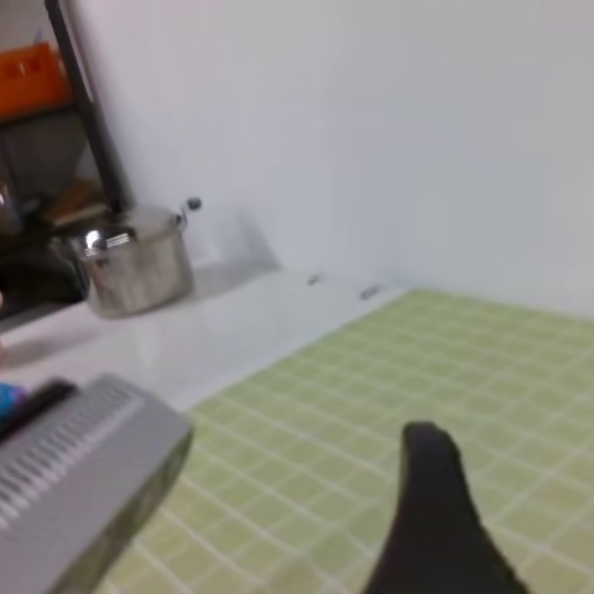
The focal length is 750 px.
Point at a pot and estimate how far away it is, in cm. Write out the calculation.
Pixel: (130, 254)
Edge pixels: (78, 277), (184, 246)
Apparent size = sqrt((184 - 78)^2 + (277 - 246)^2) = 110 px
Real size ≈ 18.8 cm
Distance from the camera = focal length * real size / apparent size = 750 * 18.8 / 110 = 128.2 cm
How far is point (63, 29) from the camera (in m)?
1.680
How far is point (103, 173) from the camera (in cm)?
179.5
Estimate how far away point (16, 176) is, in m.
2.205
